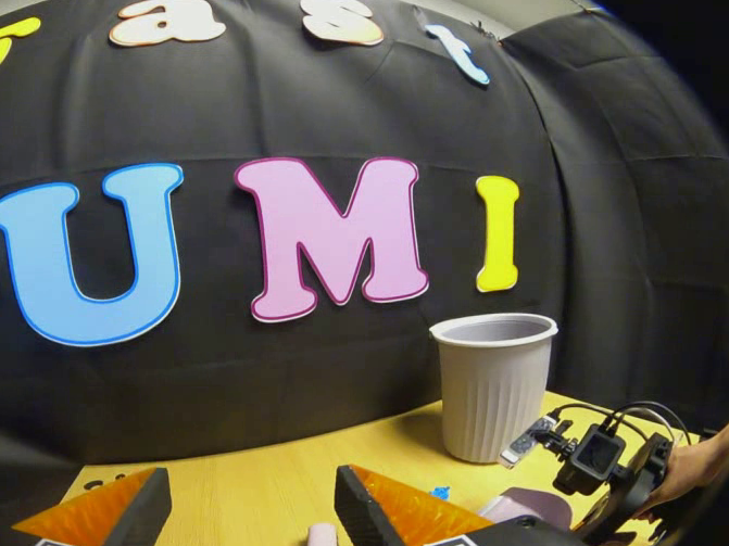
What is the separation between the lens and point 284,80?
0.498 m

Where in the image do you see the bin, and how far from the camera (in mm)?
(493,385), 474 mm

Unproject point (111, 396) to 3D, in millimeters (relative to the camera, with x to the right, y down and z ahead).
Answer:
(-392, 224, 410)

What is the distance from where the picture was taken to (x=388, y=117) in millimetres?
613

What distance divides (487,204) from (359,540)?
78.6 centimetres

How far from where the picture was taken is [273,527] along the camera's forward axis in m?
0.356

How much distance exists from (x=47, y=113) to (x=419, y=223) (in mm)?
704

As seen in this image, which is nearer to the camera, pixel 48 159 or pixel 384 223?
pixel 48 159

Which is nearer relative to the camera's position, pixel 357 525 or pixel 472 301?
pixel 357 525

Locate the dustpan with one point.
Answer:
(527, 509)

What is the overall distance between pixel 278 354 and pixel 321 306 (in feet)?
0.376

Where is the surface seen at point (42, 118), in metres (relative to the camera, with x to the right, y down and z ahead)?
(-0.466, -0.320, 0.327)

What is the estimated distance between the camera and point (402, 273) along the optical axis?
63.7 centimetres

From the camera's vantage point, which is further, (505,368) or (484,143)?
(484,143)

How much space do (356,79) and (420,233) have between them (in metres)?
0.356

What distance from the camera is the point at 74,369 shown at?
37.6 centimetres

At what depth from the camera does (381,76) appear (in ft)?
2.003

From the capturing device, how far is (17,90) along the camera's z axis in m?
0.291

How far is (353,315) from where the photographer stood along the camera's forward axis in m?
0.600
